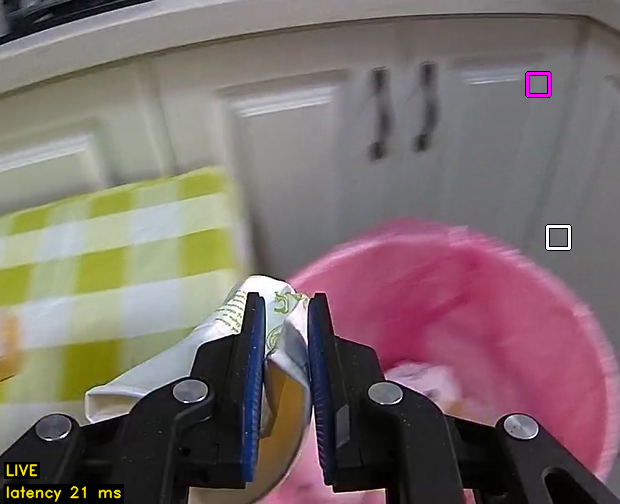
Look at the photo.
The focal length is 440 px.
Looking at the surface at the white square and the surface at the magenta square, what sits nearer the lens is the surface at the magenta square.
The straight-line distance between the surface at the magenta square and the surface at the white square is 0.28 m.
